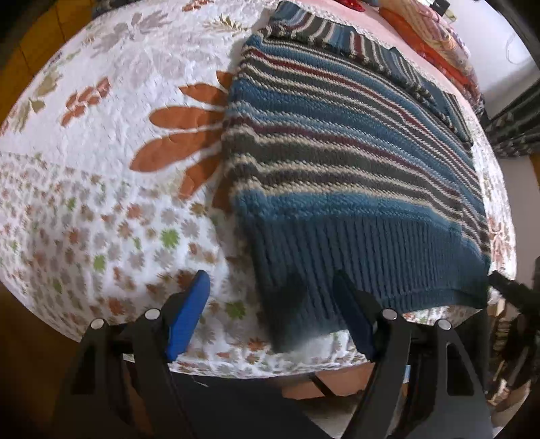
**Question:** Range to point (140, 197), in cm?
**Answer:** 13.4 cm.

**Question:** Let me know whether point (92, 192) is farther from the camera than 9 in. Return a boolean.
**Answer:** False

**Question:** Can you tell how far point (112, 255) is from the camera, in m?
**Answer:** 0.115 m.

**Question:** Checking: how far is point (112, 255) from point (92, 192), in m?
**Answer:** 0.059 m.

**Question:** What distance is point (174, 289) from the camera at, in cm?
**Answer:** 12.3 cm.

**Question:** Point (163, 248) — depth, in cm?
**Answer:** 12.9 cm.

